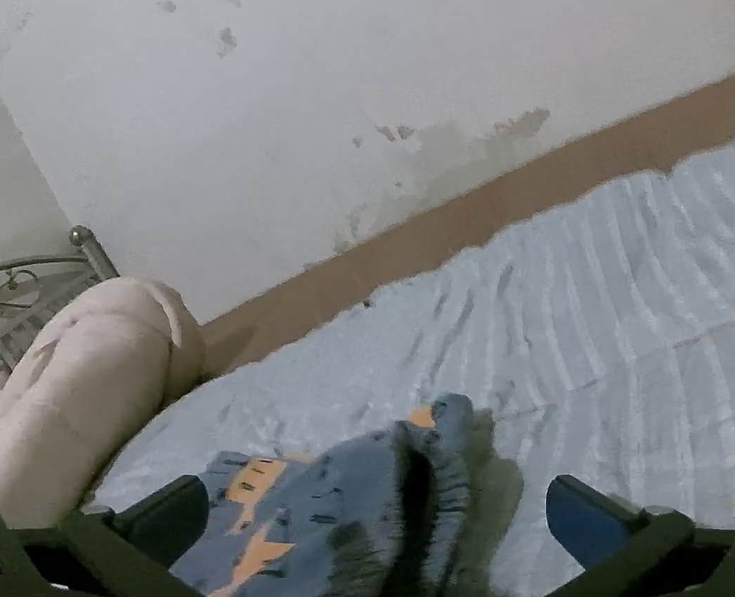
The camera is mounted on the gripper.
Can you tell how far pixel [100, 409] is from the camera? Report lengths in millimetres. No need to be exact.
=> 662
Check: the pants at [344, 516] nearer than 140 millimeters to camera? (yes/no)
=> no
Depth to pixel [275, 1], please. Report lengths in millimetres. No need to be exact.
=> 1209
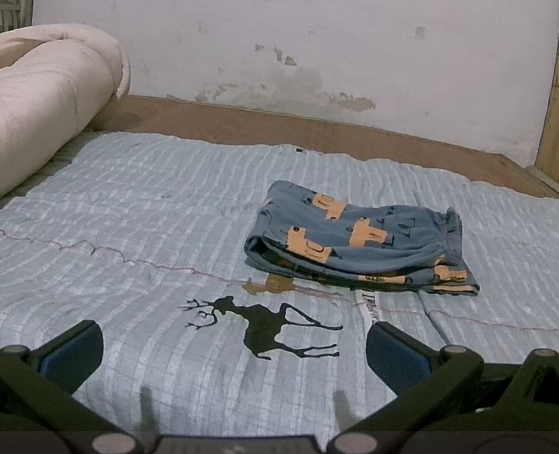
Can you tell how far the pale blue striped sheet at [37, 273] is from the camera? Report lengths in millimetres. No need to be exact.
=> 311
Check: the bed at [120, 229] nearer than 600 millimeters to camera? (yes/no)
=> yes
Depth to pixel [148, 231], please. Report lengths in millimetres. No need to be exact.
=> 414
